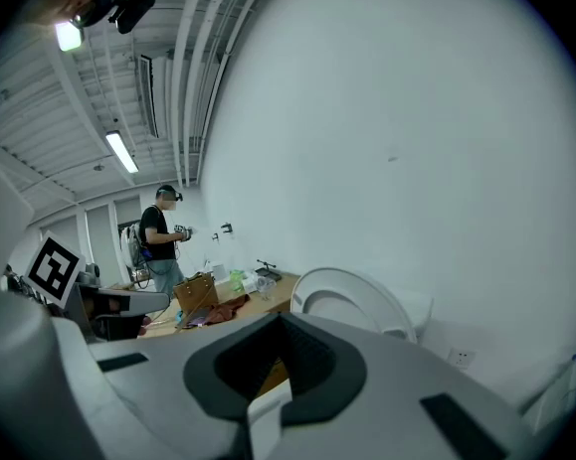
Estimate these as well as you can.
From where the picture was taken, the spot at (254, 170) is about 961 mm away.
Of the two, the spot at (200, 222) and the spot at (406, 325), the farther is the spot at (200, 222).
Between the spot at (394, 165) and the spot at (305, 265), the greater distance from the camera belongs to the spot at (305, 265).
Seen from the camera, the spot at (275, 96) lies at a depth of 637 mm.
